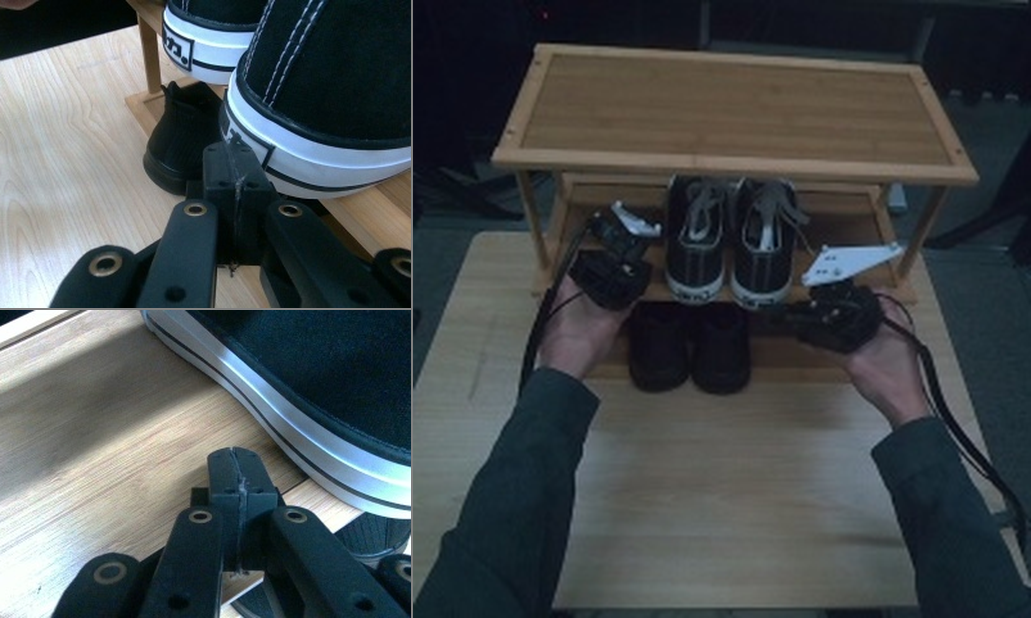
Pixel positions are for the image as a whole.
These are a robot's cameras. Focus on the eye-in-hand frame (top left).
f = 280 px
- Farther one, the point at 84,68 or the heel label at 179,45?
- the point at 84,68
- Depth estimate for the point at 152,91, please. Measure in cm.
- approx. 41 centimeters
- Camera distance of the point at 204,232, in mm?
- approx. 67 millimeters
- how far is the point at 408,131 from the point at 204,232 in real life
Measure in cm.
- approx. 10 centimeters
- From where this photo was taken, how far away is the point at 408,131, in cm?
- approx. 11 centimeters
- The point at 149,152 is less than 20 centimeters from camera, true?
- nope
